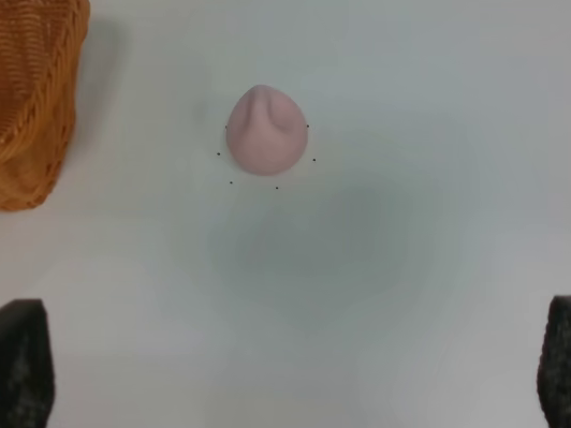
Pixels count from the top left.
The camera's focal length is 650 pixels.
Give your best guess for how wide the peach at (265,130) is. 6.3 centimetres
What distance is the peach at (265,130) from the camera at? 47.6 centimetres
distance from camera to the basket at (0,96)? 56.9 centimetres
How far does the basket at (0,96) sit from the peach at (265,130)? 25.1 centimetres
